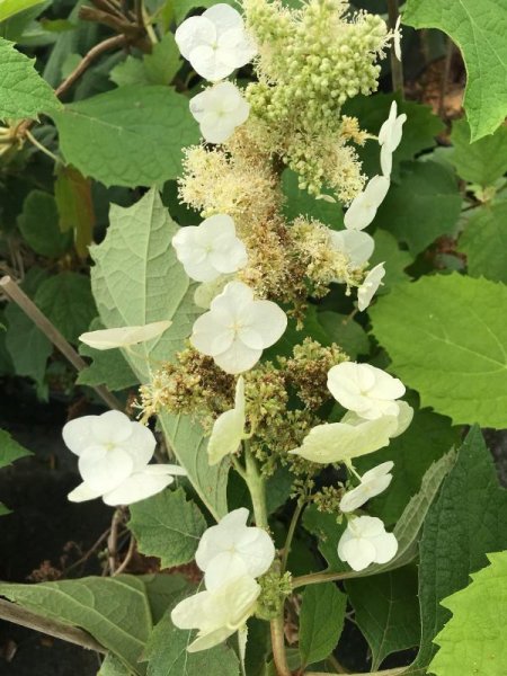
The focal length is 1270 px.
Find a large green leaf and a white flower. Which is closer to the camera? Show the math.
Large green leaf: at (145, 300), depth ~ 56.5 cm
White flower: at (115, 460), depth ~ 43.8 cm
Comparison: 43.8 < 56.5
Answer: white flower
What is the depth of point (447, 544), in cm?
51.7
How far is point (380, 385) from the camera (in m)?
0.450
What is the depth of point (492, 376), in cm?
62.2
